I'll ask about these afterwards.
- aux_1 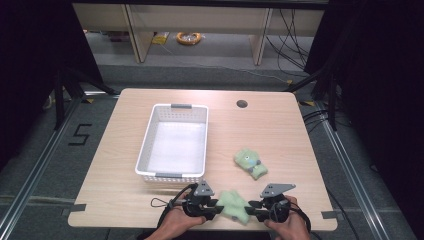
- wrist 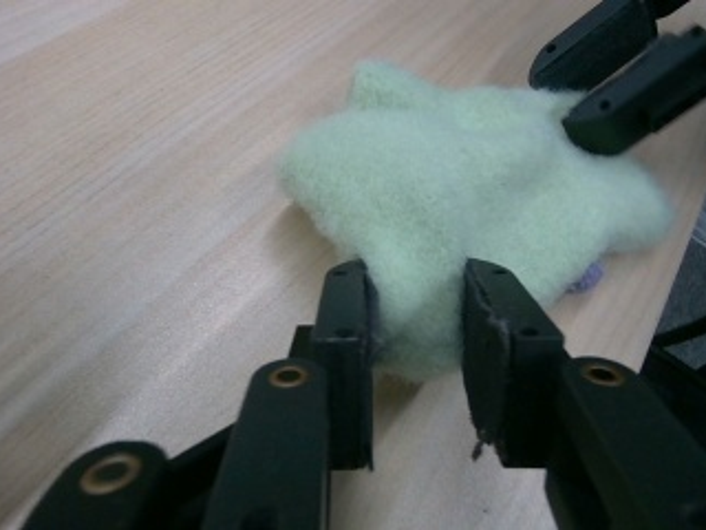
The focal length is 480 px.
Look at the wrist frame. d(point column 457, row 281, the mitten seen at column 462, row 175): 2.3 centimetres
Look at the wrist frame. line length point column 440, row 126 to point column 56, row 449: 10.4 centimetres
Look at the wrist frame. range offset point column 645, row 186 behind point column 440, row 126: 3.4 centimetres
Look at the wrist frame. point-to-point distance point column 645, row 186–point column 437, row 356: 9.8 centimetres
